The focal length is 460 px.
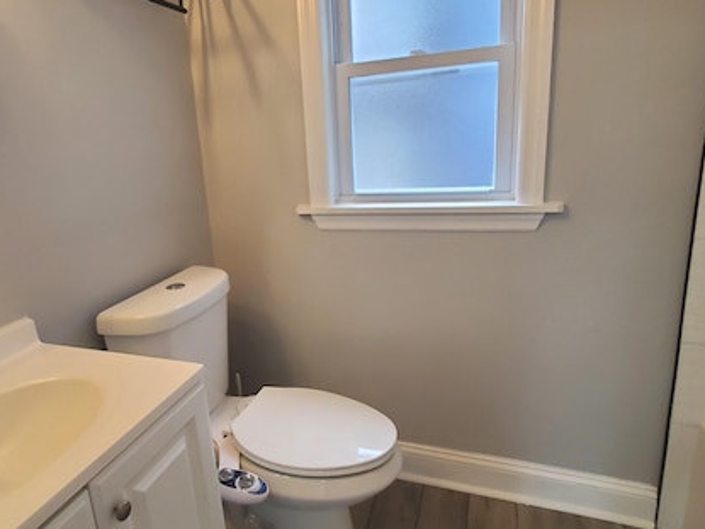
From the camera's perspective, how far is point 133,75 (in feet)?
4.14

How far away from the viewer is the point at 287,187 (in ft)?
5.09

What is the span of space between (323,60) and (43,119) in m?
0.81

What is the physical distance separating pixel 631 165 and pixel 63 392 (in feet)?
4.88

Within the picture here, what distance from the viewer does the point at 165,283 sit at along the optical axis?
4.35 feet

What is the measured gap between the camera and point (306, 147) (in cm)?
149

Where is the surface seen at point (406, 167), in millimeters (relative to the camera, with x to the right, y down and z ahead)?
(169, -322, 1530)

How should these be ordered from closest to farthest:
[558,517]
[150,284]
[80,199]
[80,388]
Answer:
[80,388], [80,199], [150,284], [558,517]

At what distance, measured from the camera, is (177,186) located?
147 cm

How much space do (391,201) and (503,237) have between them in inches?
14.5

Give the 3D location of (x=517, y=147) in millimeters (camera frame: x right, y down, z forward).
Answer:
(473, -347, 1398)

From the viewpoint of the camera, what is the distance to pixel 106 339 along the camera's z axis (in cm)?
114

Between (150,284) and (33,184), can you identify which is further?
(150,284)

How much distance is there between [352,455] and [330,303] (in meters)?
0.59

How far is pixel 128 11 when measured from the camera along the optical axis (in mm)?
1233

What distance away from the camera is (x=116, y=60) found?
1.20 m

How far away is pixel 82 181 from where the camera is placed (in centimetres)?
110

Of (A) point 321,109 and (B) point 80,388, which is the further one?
(A) point 321,109

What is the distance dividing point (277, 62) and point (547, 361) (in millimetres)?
1282

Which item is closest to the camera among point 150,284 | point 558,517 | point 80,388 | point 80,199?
point 80,388

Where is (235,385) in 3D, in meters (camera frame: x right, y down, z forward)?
(-0.48, 0.48, 1.79)

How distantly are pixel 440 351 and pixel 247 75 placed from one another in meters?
1.13
